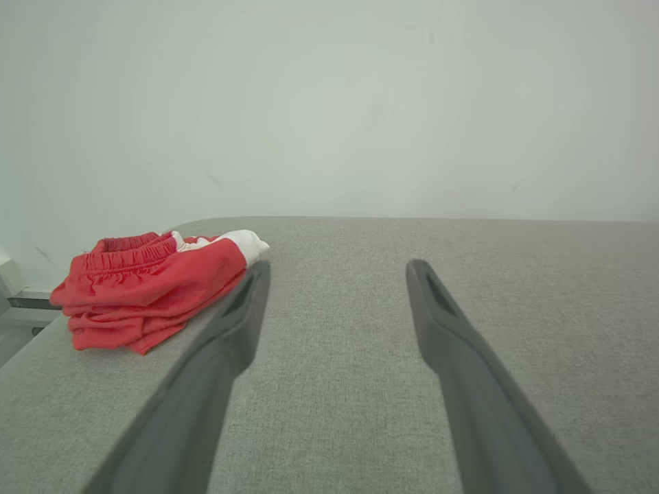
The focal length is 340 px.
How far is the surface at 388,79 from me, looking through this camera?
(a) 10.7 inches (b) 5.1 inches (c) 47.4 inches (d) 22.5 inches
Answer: d
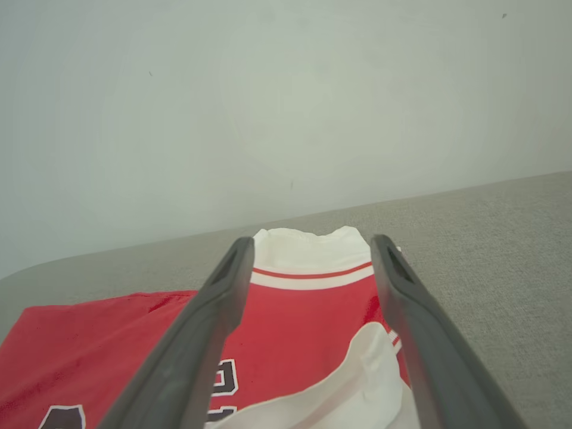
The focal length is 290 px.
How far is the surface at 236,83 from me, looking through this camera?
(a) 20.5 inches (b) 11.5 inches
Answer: a
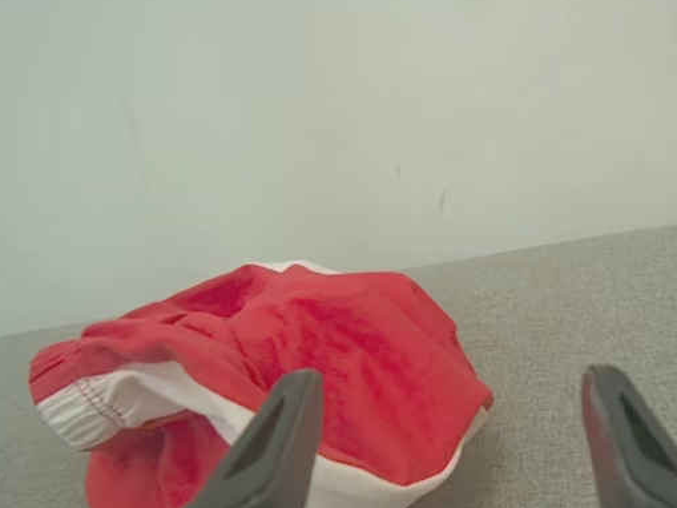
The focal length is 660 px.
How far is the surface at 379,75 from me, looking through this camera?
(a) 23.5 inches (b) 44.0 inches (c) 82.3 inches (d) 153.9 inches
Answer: a
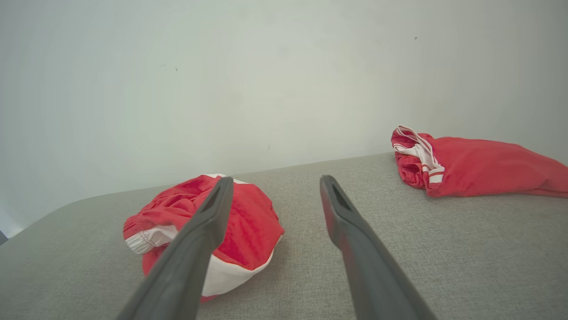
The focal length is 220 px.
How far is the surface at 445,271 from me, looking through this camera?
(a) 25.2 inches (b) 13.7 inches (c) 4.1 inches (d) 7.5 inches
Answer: d
